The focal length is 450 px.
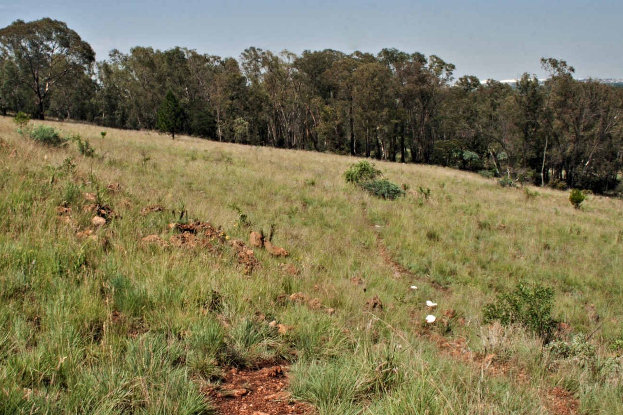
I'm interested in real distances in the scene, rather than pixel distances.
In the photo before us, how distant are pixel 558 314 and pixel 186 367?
758cm

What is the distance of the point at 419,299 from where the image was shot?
7.38m

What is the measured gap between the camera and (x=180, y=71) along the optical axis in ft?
173

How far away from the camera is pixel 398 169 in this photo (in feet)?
95.9

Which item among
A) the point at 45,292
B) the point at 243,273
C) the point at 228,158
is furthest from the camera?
the point at 228,158

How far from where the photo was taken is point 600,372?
14.3 ft

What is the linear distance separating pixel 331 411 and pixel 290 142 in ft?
187

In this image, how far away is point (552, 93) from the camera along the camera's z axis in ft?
148

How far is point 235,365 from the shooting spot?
322cm

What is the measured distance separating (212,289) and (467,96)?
5791cm

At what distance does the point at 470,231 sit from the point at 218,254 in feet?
31.7

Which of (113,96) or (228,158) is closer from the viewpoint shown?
(228,158)

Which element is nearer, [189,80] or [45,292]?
[45,292]

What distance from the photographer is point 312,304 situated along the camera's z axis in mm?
4637

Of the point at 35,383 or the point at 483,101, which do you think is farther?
the point at 483,101

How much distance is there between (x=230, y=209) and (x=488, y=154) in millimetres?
50088

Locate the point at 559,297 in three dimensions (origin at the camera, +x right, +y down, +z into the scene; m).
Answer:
(4.87, 1.78, 9.50)

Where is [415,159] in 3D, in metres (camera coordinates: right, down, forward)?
(11.47, -5.45, 52.16)

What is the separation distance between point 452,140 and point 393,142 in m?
6.58

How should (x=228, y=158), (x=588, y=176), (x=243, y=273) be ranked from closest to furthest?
(x=243, y=273) → (x=228, y=158) → (x=588, y=176)

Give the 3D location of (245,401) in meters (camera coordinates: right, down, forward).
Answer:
(-0.42, 1.21, 2.76)

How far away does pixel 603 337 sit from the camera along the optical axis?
7606 millimetres

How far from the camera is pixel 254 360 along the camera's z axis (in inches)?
130
